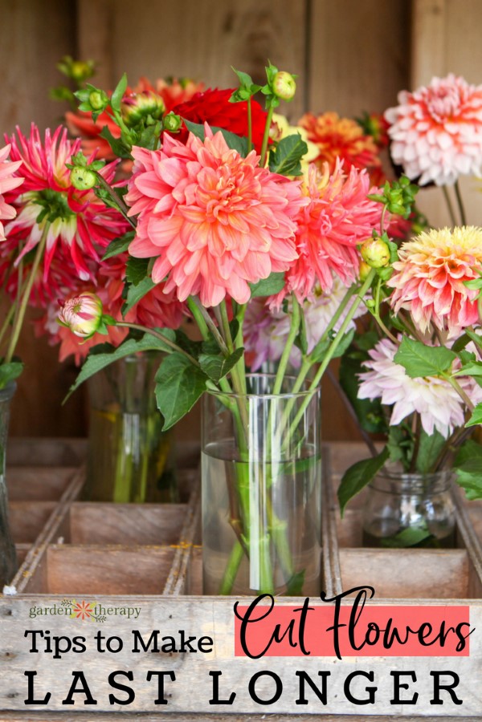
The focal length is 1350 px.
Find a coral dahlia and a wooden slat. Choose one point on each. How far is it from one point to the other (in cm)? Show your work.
Coral dahlia: pixel (212, 217), depth ≈ 96.6 cm
Wooden slat: pixel (407, 572), depth ≈ 119.6 cm
Gap in the image plane ≈ 33.5 cm
Depth gap = 119.6 - 96.6 = 23.0 cm
Distance = sqrt(gap in the image plane^2 + depth gap^2) = sqrt(33.5^2 + 23.0^2) = 40.6 cm
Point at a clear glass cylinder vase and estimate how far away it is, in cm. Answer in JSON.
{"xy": [261, 489], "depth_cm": 110.7}
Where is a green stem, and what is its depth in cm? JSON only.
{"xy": [26, 296], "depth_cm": 115.8}
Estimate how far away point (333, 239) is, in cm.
105.2
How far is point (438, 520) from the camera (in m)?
1.241
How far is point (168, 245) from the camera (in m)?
0.970
